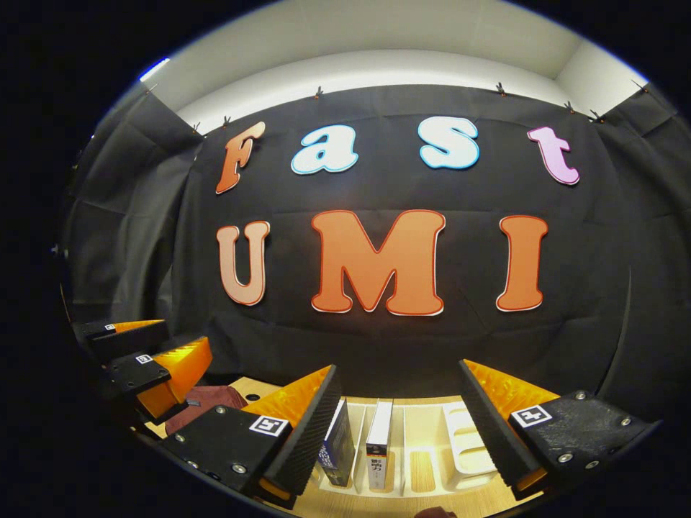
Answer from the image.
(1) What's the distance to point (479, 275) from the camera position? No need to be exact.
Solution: About 21 inches.
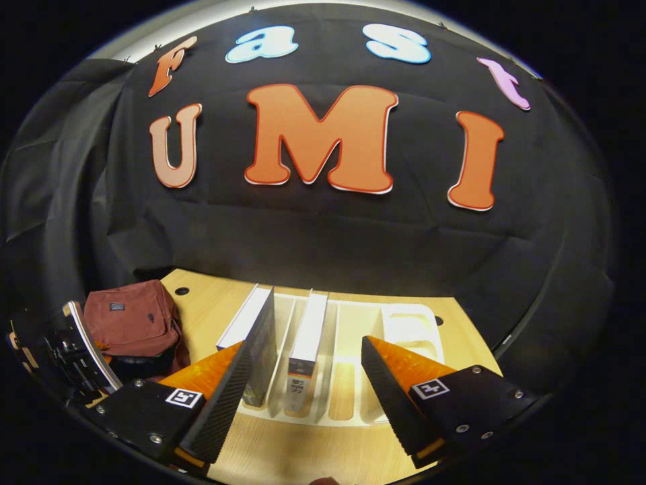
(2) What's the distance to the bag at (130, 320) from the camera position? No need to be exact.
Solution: About 13 inches.
